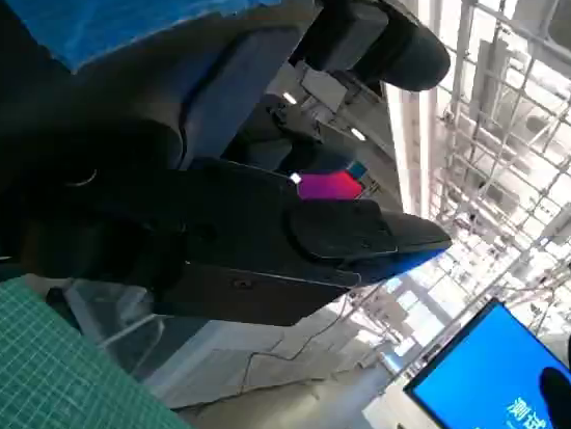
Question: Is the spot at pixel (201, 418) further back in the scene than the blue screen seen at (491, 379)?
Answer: yes

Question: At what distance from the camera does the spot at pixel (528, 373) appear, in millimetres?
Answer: Roughly 929 millimetres.

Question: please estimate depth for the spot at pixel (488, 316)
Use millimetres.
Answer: Depth: 946 millimetres.

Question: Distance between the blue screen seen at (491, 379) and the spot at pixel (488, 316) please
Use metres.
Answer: 0.144 metres

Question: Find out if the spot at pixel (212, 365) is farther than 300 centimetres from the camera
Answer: no

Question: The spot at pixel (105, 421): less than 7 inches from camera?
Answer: no

